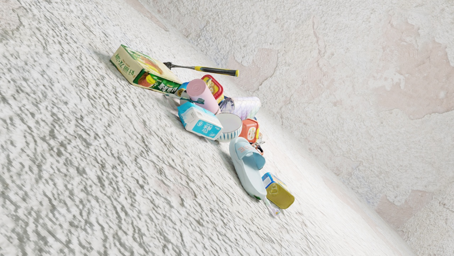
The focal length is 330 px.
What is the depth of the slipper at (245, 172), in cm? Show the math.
Edges: (239, 137), (262, 199)
Physical span parallel to the image plane ≈ 20.1 cm
Span in pixels = √((262 - 239)² + (199 - 137)²) = 66 px
Distance = focal length · physical span / span in pixels = 330 · 20.1 / 66 = 100.5 cm
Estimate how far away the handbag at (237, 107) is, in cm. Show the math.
Edges: (219, 106), (261, 105)
Physical span parallel to the image plane ≈ 17.0 cm
Span in pixels = √((261 - 219)² + (106 - 105)²) = 42 px
Distance = focal length · physical span / span in pixels = 330 · 17.0 / 42 = 133.6 cm
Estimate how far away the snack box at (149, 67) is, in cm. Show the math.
Edges: (111, 56), (177, 88)
Physical span parallel to the image plane ≈ 23.2 cm
Span in pixels = √((177 - 111)² + (88 - 56)²) = 73 px
Distance = focal length · physical span / span in pixels = 330 · 23.2 / 73 = 104.9 cm
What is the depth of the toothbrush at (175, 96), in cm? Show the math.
Edges: (165, 95), (204, 101)
Physical span parallel to the image plane ≈ 12.3 cm
Span in pixels = √((204 - 165)² + (101 - 95)²) = 39 px
Distance = focal length · physical span / span in pixels = 330 · 12.3 / 39 = 104.1 cm
